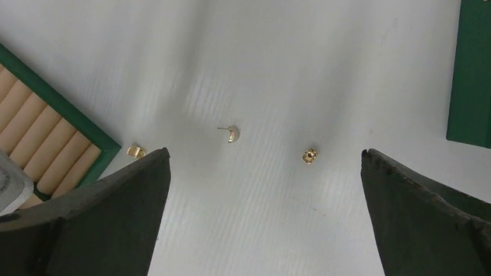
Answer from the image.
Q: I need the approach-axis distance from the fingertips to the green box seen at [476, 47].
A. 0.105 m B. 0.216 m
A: A
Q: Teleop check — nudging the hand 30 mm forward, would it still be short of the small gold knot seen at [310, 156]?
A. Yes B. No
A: A
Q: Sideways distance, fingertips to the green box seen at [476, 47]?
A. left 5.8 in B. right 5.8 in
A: B
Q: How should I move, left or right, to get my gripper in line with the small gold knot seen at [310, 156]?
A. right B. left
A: A
